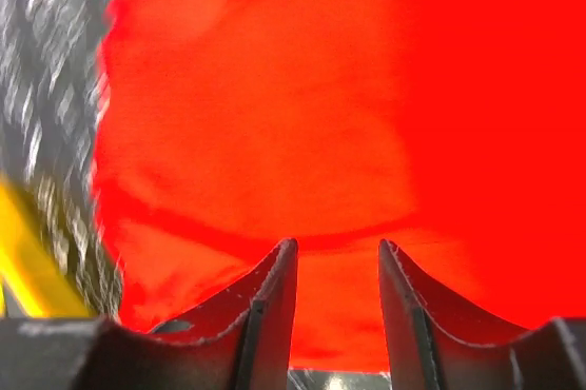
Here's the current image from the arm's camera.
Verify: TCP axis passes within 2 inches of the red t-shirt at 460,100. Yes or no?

No.

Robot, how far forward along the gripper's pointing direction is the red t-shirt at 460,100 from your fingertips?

About 15.4 centimeters.

